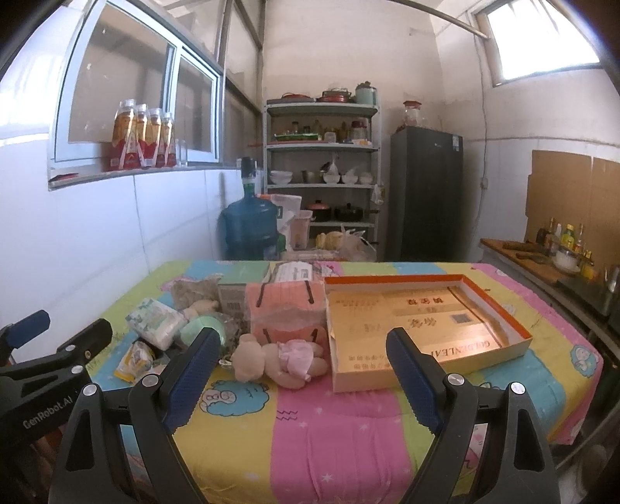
Prompt: How far away does the spot at pixel 394,453 sit from the point where this was shot (centimetres)? Number only.
Response: 15

Prompt: What's the depth of the spot at pixel 366,239 in this frame (centimetres)? Number only.
Response: 217

Prompt: how far away is the spot at pixel 351,178 from the spot at pixel 383,373
[centimetres] Number only.
Response: 194

Prompt: How much distance lies between the spot at pixel 487,212 and the spot at pixel 200,356, point to point (centimetres)? Number only.
Response: 220

